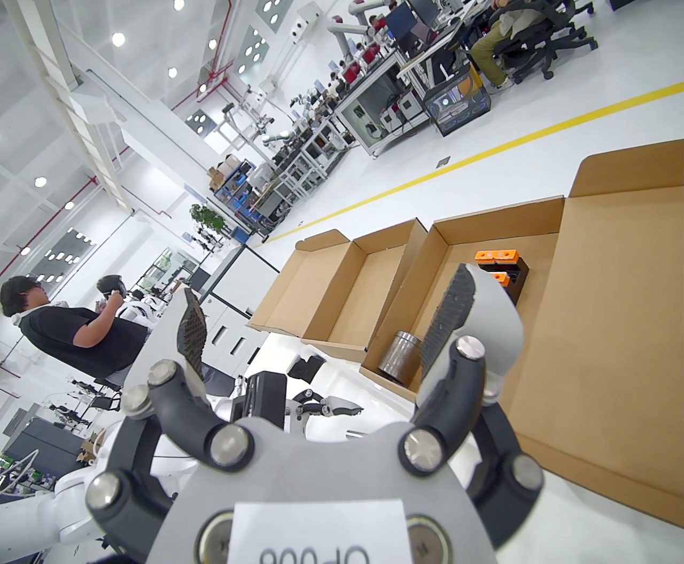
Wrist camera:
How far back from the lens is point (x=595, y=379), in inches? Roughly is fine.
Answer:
The depth is 8 in.
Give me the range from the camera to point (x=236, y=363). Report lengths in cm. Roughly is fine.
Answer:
153 cm from the camera.
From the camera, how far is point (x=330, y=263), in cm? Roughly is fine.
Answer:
Somewhere near 73 cm.
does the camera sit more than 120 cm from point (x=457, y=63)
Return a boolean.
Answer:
true
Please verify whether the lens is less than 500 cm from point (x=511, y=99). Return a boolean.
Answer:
true
